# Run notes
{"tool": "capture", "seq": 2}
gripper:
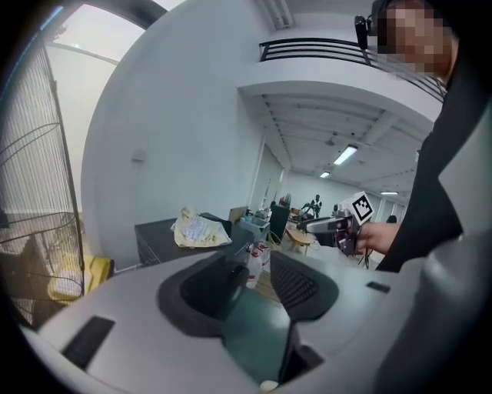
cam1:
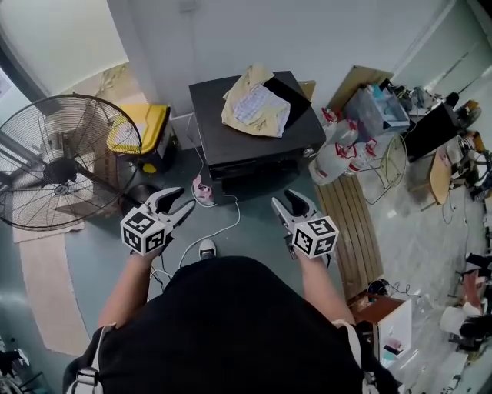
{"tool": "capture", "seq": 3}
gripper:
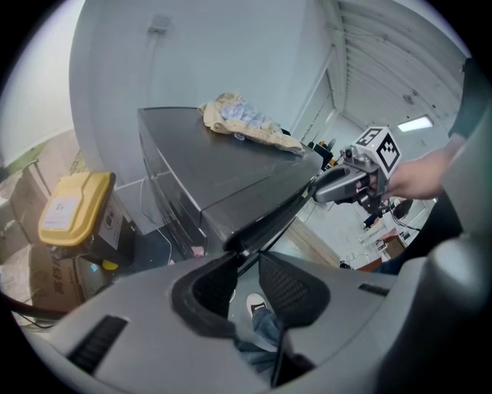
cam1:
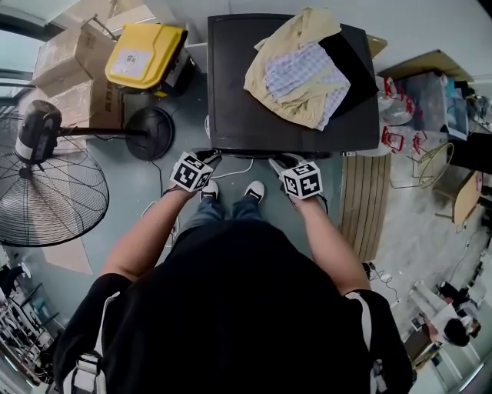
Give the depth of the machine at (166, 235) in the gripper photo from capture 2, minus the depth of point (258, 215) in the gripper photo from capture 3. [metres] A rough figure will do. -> 0.4 m
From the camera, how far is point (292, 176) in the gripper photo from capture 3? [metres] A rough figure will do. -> 0.2 m
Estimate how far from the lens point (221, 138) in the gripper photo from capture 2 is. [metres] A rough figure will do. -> 1.3 m
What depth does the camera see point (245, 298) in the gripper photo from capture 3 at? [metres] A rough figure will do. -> 0.7 m
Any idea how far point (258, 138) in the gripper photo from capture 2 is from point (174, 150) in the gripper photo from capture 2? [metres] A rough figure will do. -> 1.7 m
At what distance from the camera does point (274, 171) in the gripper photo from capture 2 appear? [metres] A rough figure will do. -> 4.1 m
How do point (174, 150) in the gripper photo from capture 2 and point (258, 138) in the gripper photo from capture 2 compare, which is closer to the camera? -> point (174, 150) in the gripper photo from capture 2
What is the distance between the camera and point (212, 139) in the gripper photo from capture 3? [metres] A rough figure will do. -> 0.2 m
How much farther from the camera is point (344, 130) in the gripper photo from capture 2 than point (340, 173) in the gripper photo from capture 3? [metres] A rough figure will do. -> 1.4 m
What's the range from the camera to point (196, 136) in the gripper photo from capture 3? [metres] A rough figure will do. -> 0.2 m
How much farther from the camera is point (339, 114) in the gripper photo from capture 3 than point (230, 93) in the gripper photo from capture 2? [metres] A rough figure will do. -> 2.0 m
